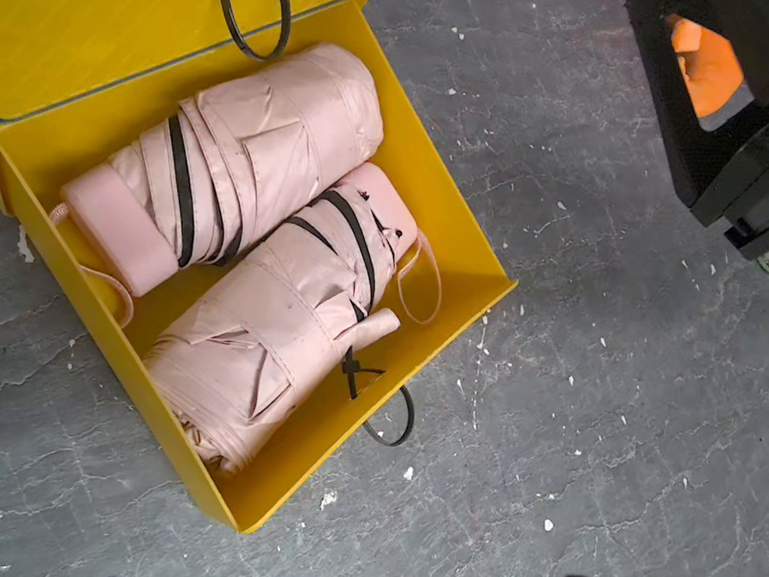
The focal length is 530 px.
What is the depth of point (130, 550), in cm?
22.9
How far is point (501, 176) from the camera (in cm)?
39.1
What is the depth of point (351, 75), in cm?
27.1
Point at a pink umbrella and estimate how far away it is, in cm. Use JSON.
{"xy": [266, 139], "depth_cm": 24.9}
